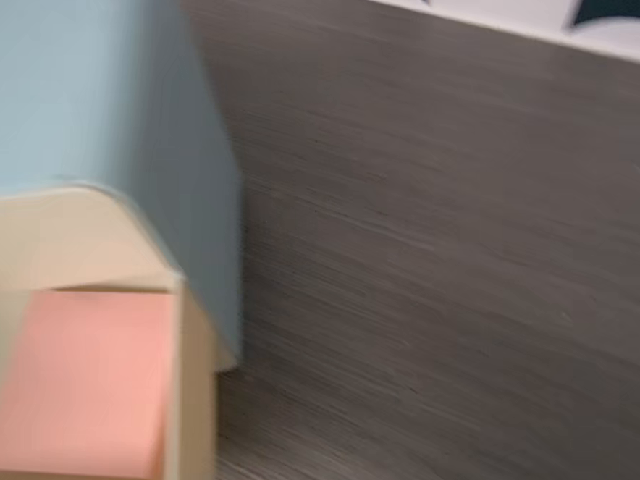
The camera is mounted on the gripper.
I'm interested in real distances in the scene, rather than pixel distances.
Euclidean pixel <433, 442>–pixel <373, 439>: 3.1 cm
camera depth of pixel <326, 87>: 40.8 cm
farther from lens, pixel <602, 237> or pixel <492, 15>: pixel <492, 15>
pixel <56, 258> vs pixel <485, 447> nearer camera: pixel <56, 258>
pixel <373, 439> camera range: 25.6 cm
